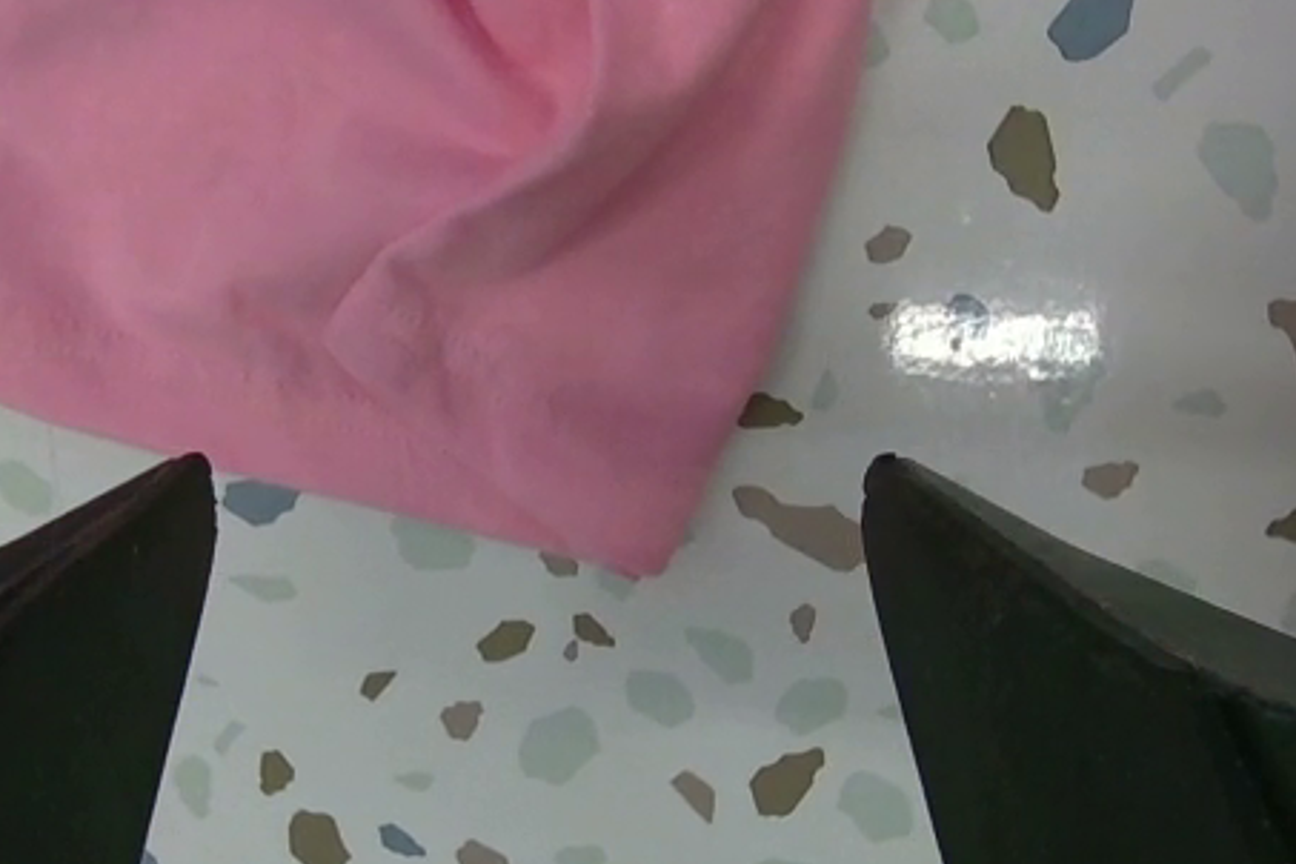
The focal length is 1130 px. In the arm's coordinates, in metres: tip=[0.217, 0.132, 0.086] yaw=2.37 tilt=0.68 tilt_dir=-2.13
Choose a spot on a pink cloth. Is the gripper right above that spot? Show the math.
Pink cloth: pixel (304, 64)
Going straight down, the gripper lands at: (602, 364)
Offset right in the image ≈ -0.057 m
Offset up in the image ≈ 0.057 m
Image right, in the arm's axes = (cos(yaw), sin(yaw)) = (cos(2.37), sin(2.37)) = (-0.717, 0.697)
Image up, in the arm's axes = (-sin(yaw), cos(yaw)) = (-0.697, -0.717)
Move = offset right × image right + offset up × image up = -0.057 × (-0.717, 0.697) + 0.057 × (-0.697, -0.717) = (0.001, -0.081) m
Goal = tip + move = (0.217, 0.132) + (0.001, -0.081) = (0.218, 0.051) m
Length of the move = √(0.001² + (-0.081)²) = 0.081 m
Lined up (within 0.02 m)? 0.081 ≥ 0.02, so no
